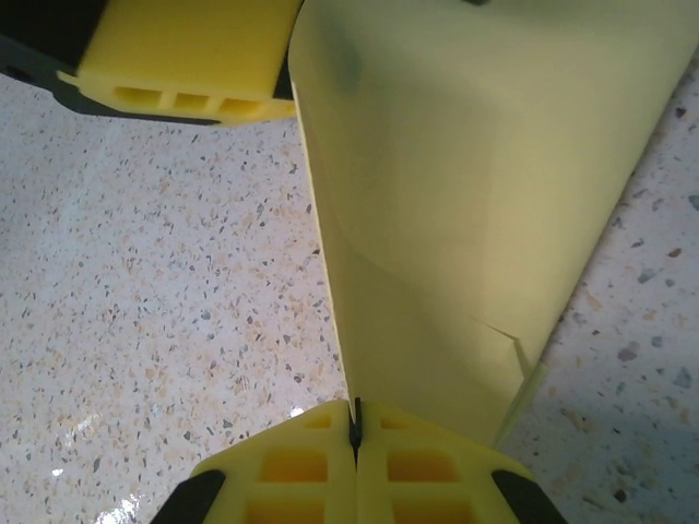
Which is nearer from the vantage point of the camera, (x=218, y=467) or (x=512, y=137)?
(x=218, y=467)

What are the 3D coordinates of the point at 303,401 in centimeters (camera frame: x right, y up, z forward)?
(-1.4, -3.8, 12.2)

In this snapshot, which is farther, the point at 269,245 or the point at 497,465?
the point at 269,245

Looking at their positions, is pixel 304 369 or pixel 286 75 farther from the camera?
pixel 304 369

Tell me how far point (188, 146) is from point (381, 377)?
0.430ft

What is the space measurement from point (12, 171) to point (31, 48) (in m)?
0.239

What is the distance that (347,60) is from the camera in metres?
0.114

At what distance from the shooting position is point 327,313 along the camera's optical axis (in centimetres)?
12.5

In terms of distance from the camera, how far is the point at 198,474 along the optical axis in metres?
0.062

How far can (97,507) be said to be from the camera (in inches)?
6.00

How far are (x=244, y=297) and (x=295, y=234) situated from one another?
2.8cm

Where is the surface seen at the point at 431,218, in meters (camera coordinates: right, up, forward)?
(0.021, 0.012, 0.109)

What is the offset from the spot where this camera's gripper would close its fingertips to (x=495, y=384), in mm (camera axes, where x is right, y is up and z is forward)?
(31, 8, 4)

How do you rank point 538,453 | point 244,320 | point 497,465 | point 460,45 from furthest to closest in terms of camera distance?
point 244,320
point 460,45
point 538,453
point 497,465

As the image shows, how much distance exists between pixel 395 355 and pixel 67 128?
0.240 meters

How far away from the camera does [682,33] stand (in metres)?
0.092

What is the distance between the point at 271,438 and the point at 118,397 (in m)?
0.118

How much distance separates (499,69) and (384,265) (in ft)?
0.187

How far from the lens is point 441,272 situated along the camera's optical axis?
0.106m

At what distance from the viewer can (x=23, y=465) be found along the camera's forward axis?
0.593ft

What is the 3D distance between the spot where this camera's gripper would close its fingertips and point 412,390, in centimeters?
1.7

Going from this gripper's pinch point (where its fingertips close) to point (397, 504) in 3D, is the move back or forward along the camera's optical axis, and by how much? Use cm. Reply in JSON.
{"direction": "back", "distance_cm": 3.8}

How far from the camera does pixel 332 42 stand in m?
0.110

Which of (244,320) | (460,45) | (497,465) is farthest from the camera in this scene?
(244,320)

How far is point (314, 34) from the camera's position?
0.342ft

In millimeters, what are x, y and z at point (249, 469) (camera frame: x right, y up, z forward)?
(-15, -30, 63)

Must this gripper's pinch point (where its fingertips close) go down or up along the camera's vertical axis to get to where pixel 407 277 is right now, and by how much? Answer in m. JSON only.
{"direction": "up", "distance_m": 0.032}
